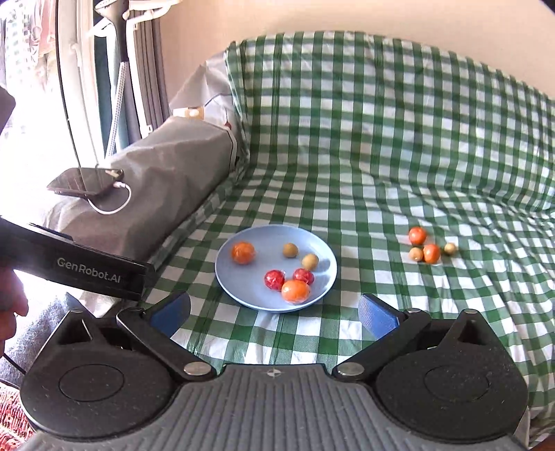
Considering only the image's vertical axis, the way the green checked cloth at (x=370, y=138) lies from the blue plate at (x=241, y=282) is up.
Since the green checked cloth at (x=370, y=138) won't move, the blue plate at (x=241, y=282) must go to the right in the image to meet it.
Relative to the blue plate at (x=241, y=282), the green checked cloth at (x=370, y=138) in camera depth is farther.
